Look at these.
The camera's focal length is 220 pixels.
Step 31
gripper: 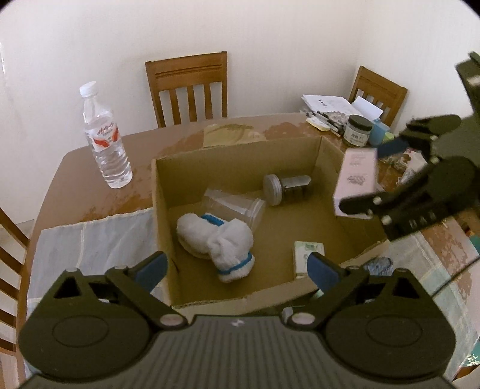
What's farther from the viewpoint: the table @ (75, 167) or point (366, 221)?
table @ (75, 167)
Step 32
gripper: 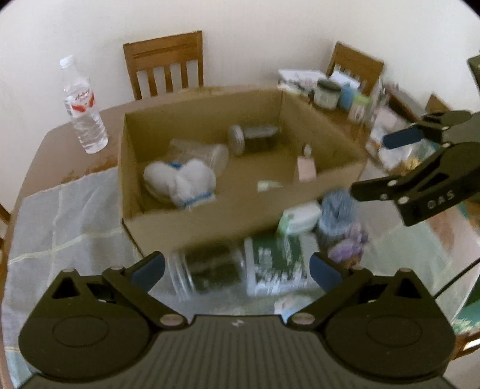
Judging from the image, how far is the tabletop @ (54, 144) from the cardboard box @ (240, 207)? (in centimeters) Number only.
56.0
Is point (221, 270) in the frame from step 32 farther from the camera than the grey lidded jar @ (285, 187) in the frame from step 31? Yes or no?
no
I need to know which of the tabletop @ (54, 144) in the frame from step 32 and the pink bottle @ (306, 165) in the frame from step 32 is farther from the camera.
tabletop
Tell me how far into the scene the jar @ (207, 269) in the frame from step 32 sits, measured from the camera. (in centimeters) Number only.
21.7
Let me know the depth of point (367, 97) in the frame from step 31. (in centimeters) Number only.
108.9
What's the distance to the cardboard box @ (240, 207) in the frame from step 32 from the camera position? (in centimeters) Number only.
20.5
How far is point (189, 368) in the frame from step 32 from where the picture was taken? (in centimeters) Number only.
4.0
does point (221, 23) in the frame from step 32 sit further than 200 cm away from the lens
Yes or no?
no
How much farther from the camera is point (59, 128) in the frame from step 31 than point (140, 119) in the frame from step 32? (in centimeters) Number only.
52.7
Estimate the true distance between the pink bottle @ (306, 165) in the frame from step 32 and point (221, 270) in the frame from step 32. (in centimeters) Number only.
20.5
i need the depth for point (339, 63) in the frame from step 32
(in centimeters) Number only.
109.2
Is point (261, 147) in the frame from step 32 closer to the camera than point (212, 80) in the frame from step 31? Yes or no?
yes
